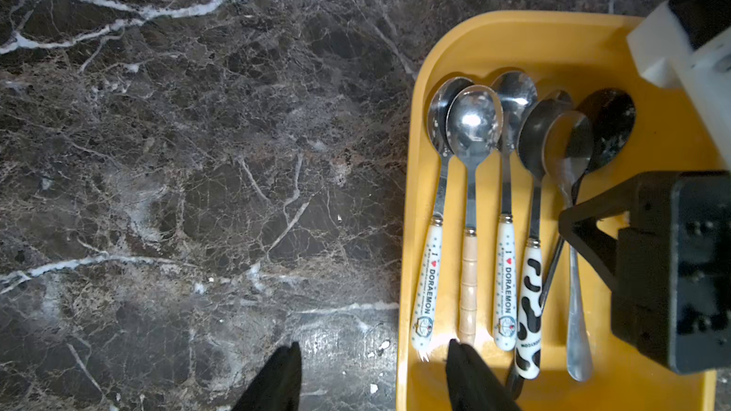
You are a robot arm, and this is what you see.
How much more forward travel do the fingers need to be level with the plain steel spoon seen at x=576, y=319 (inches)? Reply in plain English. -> Still 3.8 inches.
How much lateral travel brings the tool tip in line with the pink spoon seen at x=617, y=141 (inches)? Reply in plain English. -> This photo doesn't show any pink spoon.
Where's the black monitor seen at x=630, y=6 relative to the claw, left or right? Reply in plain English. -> This photo doesn't show any black monitor.
